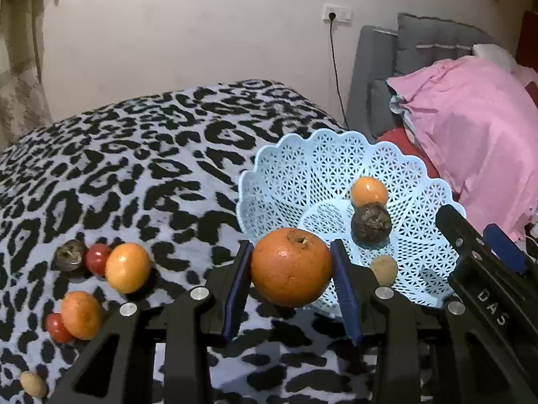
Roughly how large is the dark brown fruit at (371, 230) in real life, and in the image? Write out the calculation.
Physical size ≈ 4.1 cm
Edges: (368, 203), (374, 245)
Size in the image = sqrt((374 - 368)^2 + (245 - 203)^2) = 42 px
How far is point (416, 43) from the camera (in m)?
1.028
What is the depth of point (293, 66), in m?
1.163
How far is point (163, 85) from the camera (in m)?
0.969
